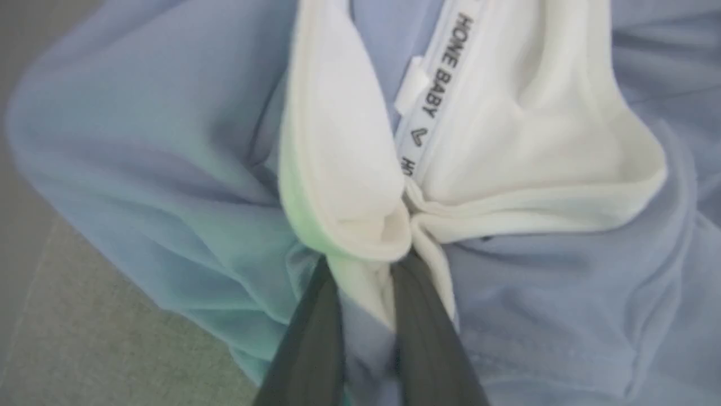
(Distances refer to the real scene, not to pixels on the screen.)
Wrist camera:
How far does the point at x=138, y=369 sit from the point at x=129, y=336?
15 mm.
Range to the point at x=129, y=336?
109 mm.
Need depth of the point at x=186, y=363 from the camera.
109 mm.
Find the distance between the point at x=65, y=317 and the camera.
113 mm.
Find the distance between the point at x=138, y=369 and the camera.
109 mm.
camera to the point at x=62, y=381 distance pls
113 mm.
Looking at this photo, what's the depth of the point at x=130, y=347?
109 mm.
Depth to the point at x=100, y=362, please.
110 mm.
